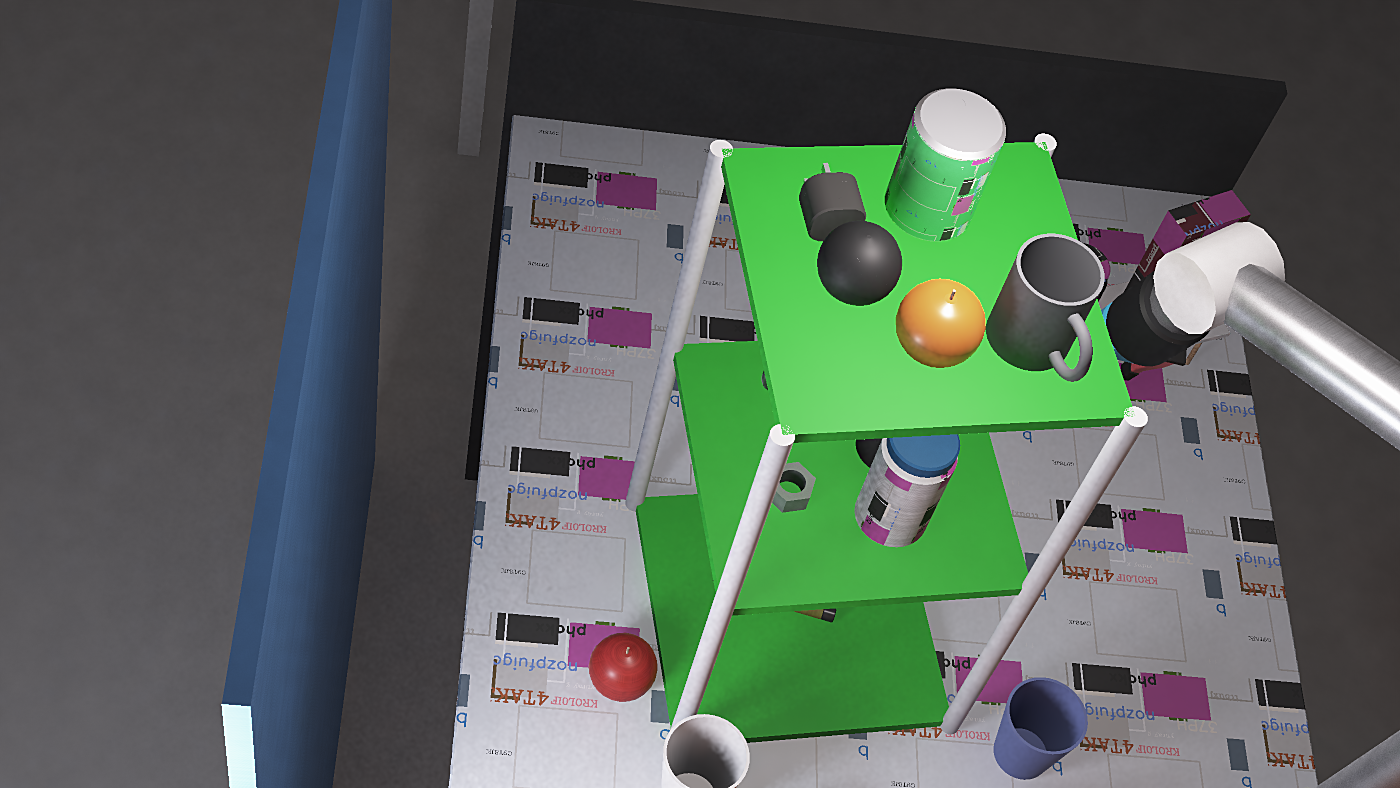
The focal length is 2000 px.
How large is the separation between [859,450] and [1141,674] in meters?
0.476

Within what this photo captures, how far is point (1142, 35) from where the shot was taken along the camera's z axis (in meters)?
3.879

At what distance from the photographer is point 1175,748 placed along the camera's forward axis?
2.054 m

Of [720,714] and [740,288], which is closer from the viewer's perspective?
[720,714]

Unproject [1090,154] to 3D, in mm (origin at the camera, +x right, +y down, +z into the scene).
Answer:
(477, -293, 2440)

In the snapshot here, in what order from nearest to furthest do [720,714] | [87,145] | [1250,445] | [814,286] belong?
[814,286] < [720,714] < [1250,445] < [87,145]

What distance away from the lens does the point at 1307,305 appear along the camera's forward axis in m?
1.600

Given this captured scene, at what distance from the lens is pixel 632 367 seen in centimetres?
221.8

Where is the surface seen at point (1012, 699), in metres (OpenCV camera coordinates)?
(0.308, 0.301, 1.969)

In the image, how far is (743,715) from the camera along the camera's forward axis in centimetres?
198.7

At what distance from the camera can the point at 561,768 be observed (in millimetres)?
1938

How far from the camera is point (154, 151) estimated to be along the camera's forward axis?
3.349 m

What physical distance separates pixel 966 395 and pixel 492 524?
27.24 inches

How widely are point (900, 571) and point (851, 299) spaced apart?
13.09 inches

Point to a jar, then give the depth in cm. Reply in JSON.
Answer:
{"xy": [905, 487], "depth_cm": 170.6}

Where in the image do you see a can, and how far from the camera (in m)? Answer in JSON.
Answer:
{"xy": [944, 164], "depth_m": 1.550}

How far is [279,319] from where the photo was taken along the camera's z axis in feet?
10.490

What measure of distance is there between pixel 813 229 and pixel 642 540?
1.919ft

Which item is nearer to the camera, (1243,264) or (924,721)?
(1243,264)
